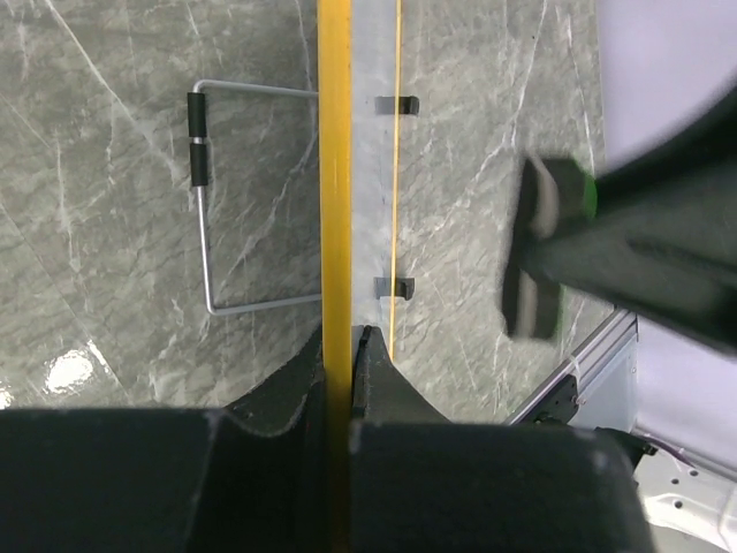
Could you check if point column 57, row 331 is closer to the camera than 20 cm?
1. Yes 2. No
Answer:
2
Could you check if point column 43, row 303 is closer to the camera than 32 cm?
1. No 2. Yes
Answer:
2
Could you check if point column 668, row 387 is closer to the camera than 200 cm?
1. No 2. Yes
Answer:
2
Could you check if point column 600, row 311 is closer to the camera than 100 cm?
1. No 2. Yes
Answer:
2
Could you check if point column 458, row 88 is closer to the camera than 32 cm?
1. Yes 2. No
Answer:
2
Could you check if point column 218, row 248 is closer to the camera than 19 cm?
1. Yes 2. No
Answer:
2
